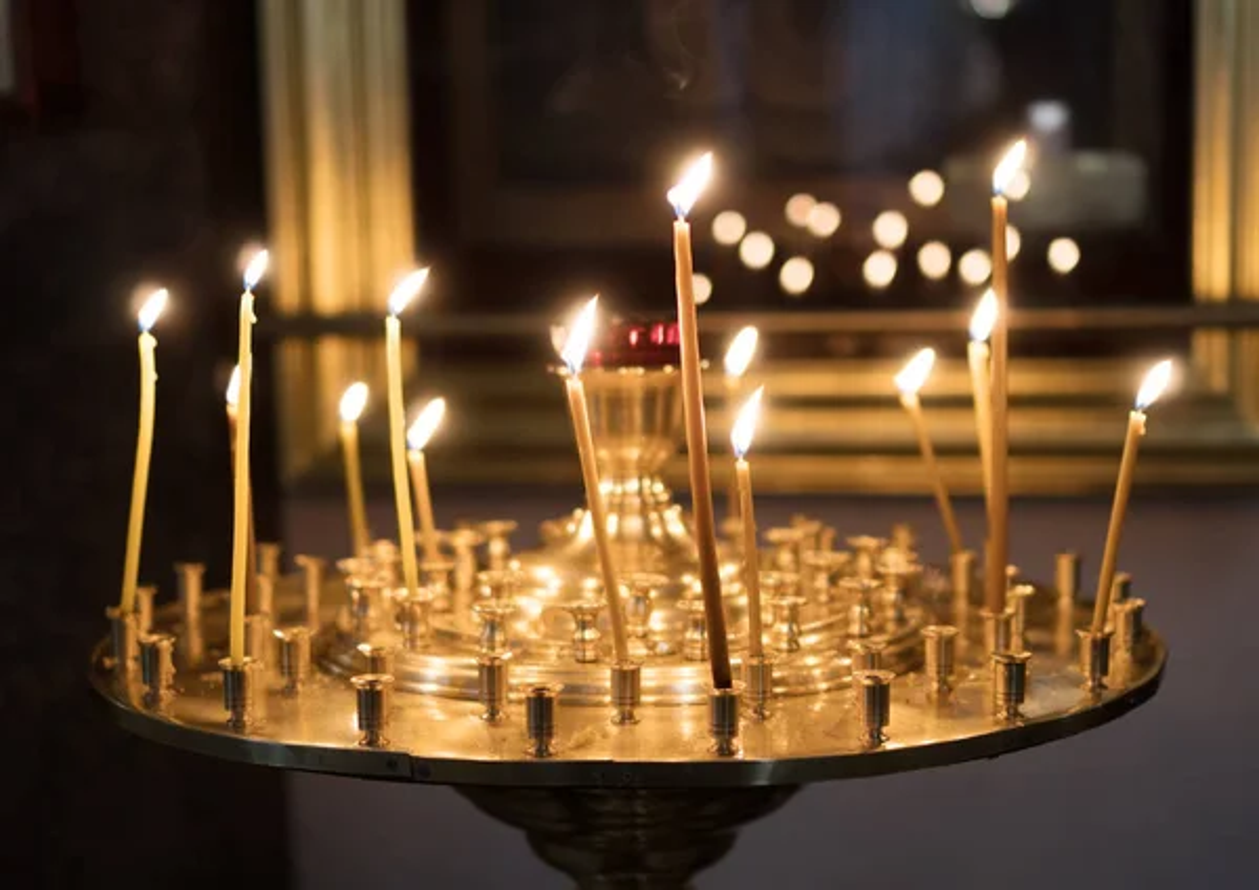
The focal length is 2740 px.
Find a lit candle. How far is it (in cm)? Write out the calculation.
Position in the image: (697, 425)
Endpoints: (693, 164), (718, 685)
Size in the image = sqrt((718 - 693)**2 + (685 - 164)**2) = 522 px
True size ~ 22.3 cm
Distance = focal length * true size / size in the image = 2740 * 22.3 / 522 = 117.1 cm
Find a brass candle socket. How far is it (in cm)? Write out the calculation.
Position in the image: (191, 609)
Endpoints: (189, 563), (194, 662)
Size in the image = sqrt((194 - 189)**2 + (662 - 563)**2) = 99 px
True size ~ 5.3 cm
Distance = focal length * true size / size in the image = 2740 * 5.3 / 99 = 146.7 cm
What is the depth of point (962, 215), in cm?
189.1
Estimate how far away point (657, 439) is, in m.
1.412
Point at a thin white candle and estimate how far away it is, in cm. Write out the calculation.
Position in the image: (242, 464)
Endpoints: (238, 666), (254, 255)
Size in the image = sqrt((254 - 238)**2 + (666 - 255)**2) = 411 px
True size ~ 19.5 cm
Distance = focal length * true size / size in the image = 2740 * 19.5 / 411 = 130.0 cm
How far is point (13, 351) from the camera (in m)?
1.632
